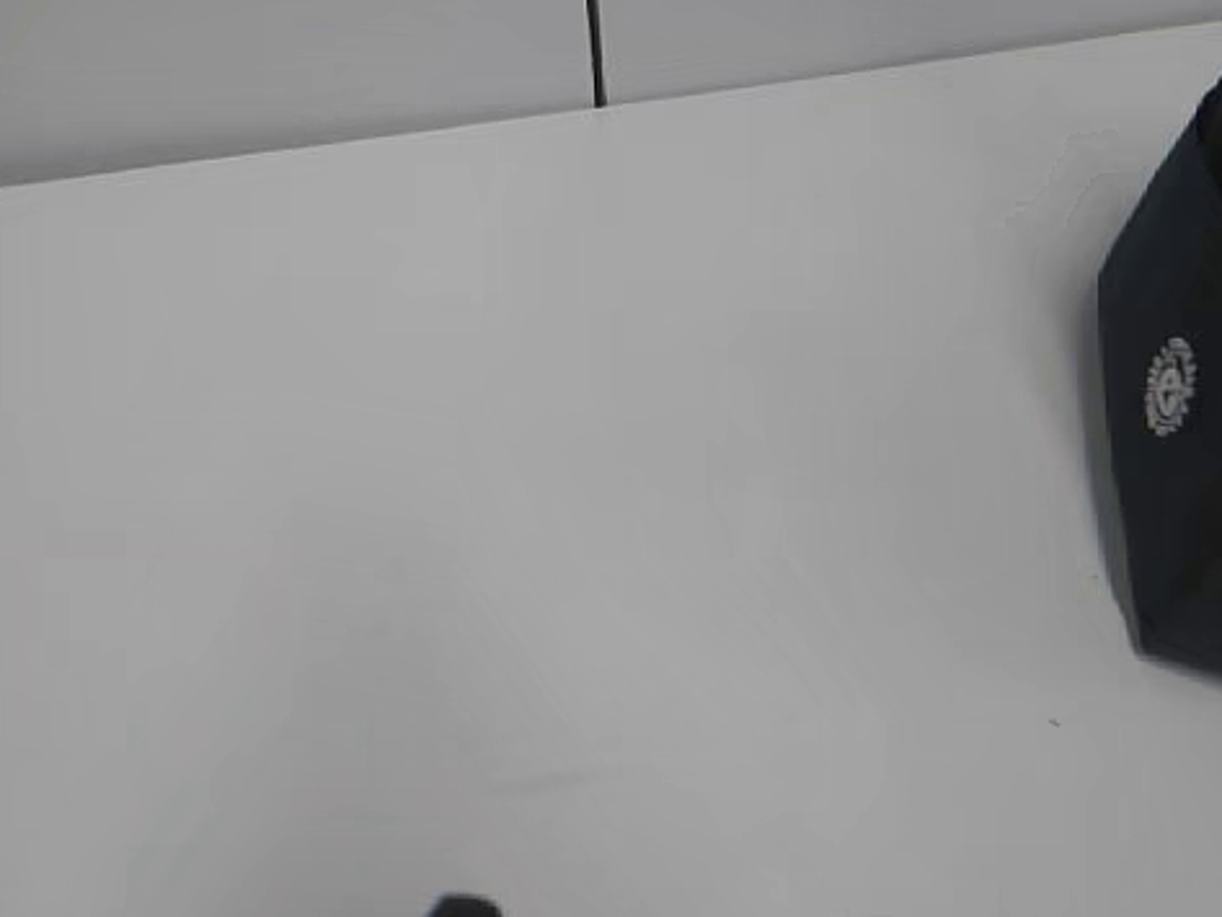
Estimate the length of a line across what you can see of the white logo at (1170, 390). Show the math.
True size ≈ 3.1 cm
Edge pixels: (1170, 339), (1170, 432)
Apparent size = 432 - 339 = 93 px
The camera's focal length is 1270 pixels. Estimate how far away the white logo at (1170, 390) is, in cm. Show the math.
Depth = focal length × true size / apparent size = 1270 × 3.1 / 93 = 42.3 cm
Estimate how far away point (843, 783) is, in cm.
37.9
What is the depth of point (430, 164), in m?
0.631
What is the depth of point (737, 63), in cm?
66.9
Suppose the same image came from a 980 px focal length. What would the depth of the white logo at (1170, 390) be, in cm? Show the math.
Depth = focal length × true size / apparent size = 980 × 3.1 / 93 = 32.7 cm
